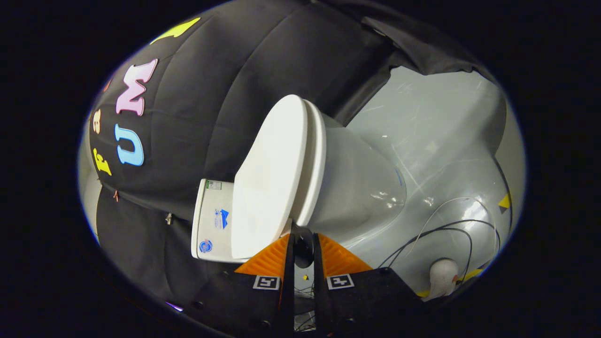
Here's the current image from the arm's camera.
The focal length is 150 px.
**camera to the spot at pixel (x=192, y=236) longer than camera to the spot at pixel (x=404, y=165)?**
No

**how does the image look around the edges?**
dark, with a rounded fisheye border

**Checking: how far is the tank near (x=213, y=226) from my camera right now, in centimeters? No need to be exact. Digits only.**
41

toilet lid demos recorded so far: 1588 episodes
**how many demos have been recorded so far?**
1588 episodes have been recorded so far.

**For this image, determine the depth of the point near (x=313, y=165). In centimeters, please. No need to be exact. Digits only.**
16

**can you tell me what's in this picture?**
a fisheye view from a gripper with orange fingers shows a white toilet on a grey floor, with black fabric and colorful letters behind it.

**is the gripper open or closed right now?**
it looks open

